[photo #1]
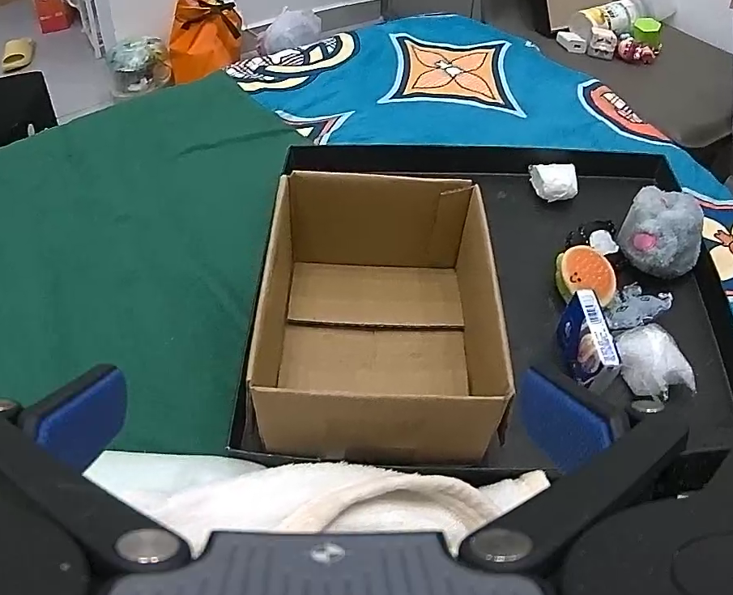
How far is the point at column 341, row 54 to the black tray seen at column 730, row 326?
around 61.2 cm

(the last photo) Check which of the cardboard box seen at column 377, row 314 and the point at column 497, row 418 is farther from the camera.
the cardboard box seen at column 377, row 314

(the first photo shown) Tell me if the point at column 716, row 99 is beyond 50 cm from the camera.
yes

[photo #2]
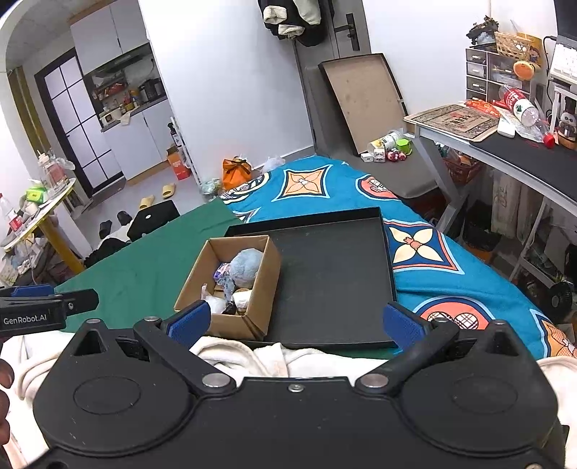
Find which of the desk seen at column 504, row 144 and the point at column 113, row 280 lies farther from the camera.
the point at column 113, row 280

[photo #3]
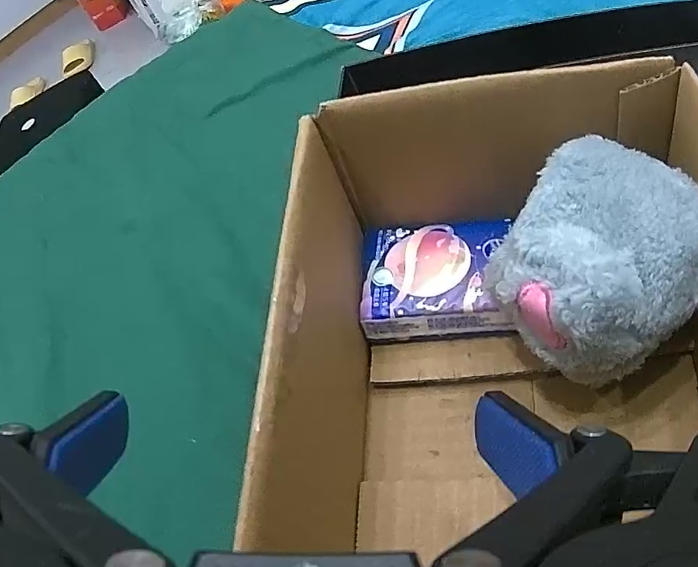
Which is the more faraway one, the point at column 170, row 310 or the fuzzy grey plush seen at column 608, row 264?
the point at column 170, row 310

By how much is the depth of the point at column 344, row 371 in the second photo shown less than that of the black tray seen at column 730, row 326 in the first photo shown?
8.6 cm

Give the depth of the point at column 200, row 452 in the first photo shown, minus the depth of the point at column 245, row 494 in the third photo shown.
27.6 cm

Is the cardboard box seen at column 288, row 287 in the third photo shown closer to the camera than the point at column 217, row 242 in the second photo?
yes

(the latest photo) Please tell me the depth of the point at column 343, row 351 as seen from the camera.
around 21.8 cm

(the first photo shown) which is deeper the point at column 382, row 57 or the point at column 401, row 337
the point at column 382, row 57

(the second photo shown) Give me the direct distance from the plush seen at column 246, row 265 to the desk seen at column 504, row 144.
around 58.0 cm

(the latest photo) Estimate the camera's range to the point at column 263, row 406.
around 15.4 cm

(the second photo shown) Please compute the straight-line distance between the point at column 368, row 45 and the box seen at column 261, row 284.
around 119.9 cm

